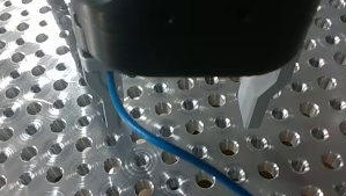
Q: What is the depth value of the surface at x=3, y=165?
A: 174 millimeters
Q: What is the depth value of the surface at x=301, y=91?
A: 185 millimeters
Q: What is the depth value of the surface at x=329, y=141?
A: 166 millimeters
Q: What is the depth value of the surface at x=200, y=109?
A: 183 millimeters
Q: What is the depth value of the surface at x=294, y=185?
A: 155 millimeters
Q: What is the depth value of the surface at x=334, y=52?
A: 197 millimeters
